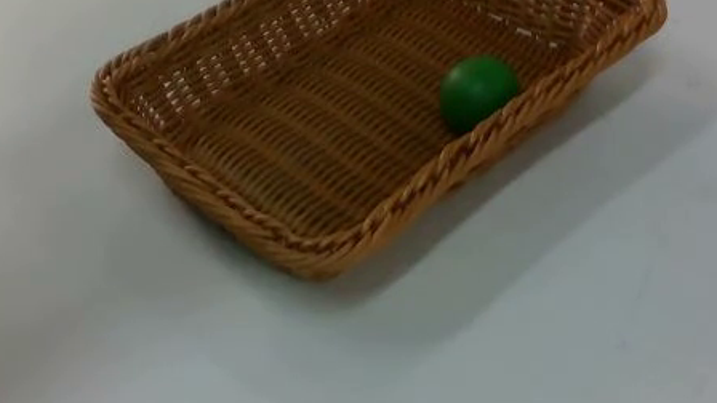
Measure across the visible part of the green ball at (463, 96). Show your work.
Physical size: about 4.4 cm
Edges: (440, 113), (508, 65)
Size in pixels = sqrt((508 - 440)^2 + (113 - 65)^2) = 83 px
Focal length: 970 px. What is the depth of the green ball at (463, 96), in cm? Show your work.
Depth = focal length * physical size / size in pixels = 970 * 4.4 / 83 = 51.4 cm
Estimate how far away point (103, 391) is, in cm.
47.1
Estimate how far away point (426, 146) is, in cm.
55.9
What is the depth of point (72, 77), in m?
0.638
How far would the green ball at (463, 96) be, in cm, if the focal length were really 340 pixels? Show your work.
Depth = focal length * physical size / size in pixels = 340 * 4.4 / 83 = 18.0 cm
